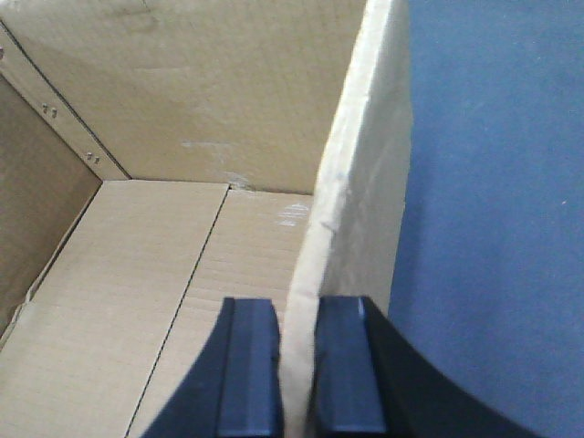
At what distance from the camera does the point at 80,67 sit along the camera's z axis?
31.8cm

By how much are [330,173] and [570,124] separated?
20.73 inches

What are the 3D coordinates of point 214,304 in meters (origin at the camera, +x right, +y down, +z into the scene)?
(-0.055, 0.072, 0.324)

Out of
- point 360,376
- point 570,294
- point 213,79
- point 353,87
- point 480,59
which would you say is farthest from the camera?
point 480,59

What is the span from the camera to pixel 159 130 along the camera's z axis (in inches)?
13.85

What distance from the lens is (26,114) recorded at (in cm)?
35.8

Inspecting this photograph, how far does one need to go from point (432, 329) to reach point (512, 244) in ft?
0.40

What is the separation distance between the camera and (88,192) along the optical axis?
422mm

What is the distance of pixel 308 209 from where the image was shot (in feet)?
1.20

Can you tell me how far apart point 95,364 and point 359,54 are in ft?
0.97

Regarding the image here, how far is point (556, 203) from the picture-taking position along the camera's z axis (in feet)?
1.54

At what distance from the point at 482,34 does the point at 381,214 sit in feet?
1.90

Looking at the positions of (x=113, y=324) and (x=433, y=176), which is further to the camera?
(x=433, y=176)

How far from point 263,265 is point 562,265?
29.5cm

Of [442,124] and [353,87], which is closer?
[353,87]

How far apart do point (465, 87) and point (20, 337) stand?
22.01 inches

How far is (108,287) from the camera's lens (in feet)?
1.18

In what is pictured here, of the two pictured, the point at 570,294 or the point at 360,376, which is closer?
the point at 360,376

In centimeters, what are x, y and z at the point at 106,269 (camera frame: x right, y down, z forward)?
(-15.1, 5.4, 37.0)

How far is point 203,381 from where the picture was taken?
78 mm

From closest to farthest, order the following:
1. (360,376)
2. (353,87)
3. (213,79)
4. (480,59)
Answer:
(360,376) < (353,87) < (213,79) < (480,59)

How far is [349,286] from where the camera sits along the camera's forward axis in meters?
0.13

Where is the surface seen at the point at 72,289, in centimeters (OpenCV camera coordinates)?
(-17.6, 6.9, 36.7)
